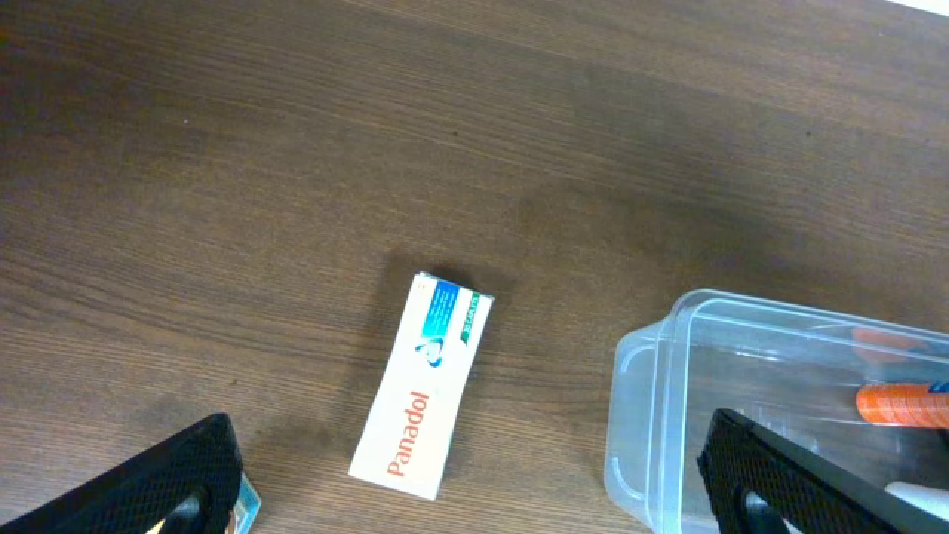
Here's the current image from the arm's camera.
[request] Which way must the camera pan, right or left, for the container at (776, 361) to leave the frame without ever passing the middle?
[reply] left
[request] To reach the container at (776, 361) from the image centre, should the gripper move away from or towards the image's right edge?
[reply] towards
